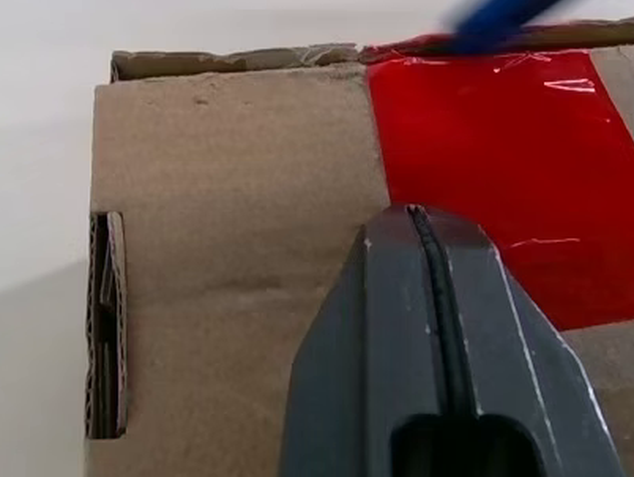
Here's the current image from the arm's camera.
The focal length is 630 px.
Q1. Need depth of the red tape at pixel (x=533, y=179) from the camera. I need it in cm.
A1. roughly 11.2cm

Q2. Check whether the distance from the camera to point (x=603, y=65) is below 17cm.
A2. yes

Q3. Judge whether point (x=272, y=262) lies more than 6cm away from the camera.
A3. yes

